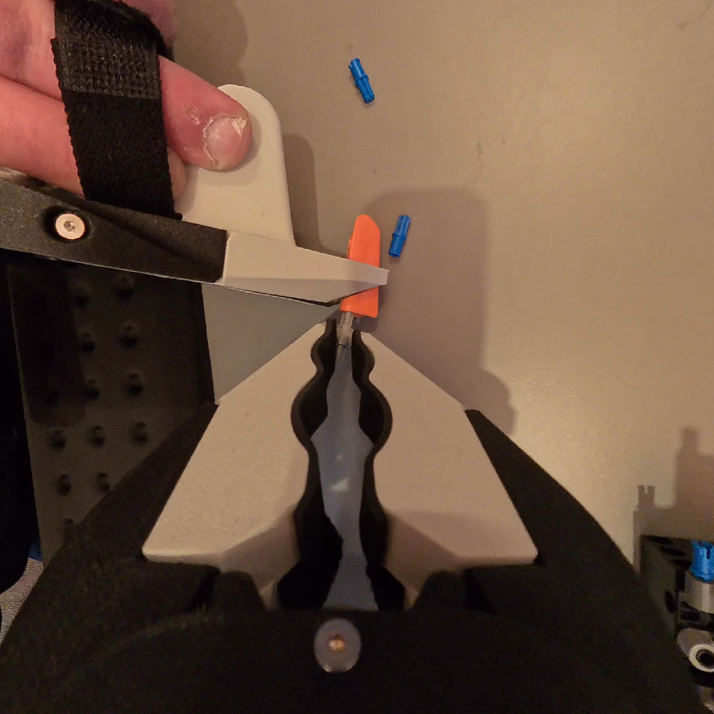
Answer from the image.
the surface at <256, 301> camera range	0.181 m
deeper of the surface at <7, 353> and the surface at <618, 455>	the surface at <7, 353>
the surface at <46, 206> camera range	0.089 m
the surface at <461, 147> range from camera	0.159 m
